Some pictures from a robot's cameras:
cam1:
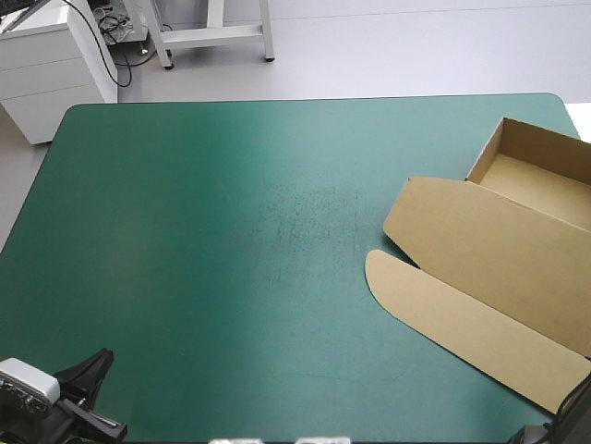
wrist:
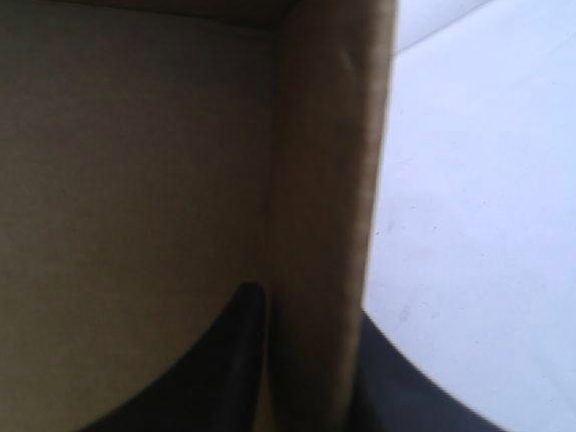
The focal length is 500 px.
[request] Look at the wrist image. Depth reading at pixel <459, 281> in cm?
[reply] 33cm
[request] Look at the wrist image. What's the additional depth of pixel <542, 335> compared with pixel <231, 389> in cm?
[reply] 27cm
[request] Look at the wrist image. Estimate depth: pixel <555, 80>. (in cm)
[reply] 32cm
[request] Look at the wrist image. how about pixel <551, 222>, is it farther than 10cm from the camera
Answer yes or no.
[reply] yes
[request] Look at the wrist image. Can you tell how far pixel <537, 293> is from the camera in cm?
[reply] 34cm
